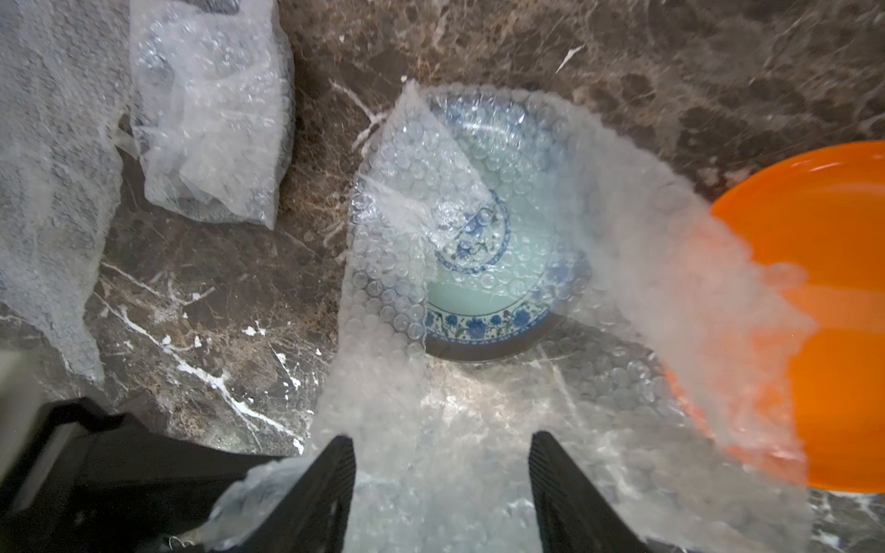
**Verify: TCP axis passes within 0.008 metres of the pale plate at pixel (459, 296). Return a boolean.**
False

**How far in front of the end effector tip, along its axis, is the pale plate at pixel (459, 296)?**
0.116 metres

